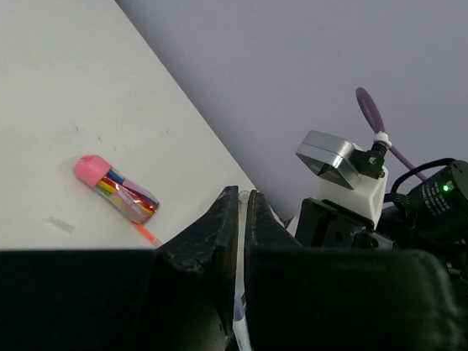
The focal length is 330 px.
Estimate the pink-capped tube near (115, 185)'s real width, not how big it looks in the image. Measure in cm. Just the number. 4.0
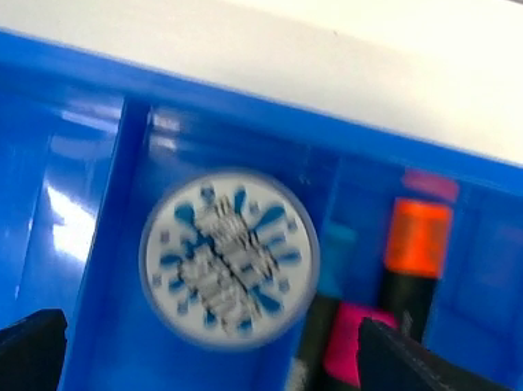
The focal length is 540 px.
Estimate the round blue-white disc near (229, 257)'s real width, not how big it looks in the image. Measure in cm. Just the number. 6.1
